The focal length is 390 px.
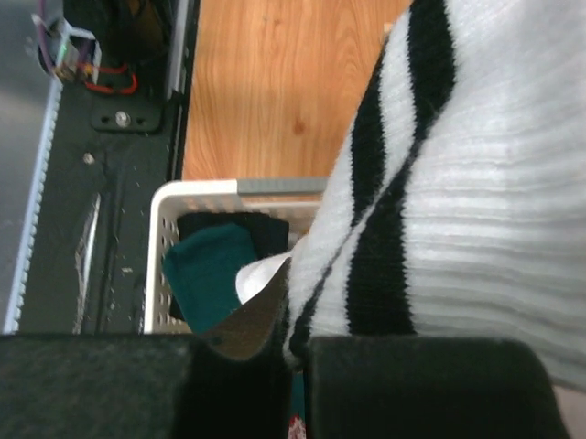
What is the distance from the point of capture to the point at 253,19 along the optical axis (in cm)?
44.0

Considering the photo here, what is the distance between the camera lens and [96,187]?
1.291 feet

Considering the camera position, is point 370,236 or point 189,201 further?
point 189,201

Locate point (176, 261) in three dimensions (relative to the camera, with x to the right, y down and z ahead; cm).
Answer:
(-8.7, 3.1, 29.9)

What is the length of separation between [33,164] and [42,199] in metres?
0.039

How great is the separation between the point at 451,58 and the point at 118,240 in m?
0.377

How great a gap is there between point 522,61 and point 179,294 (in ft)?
0.915

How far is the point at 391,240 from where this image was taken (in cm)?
6.3

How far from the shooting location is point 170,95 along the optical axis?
0.413 meters

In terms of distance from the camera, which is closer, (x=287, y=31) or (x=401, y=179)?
(x=401, y=179)

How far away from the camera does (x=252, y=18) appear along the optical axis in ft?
1.444

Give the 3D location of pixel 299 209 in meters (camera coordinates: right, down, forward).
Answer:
(0.006, -0.008, 0.344)

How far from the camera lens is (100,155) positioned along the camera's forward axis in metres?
0.401

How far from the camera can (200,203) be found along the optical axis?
1.059 feet

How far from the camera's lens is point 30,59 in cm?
42.5

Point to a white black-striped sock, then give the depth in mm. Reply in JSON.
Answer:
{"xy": [501, 183], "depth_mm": 53}

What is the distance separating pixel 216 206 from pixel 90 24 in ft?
0.607

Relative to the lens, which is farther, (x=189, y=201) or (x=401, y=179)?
(x=189, y=201)
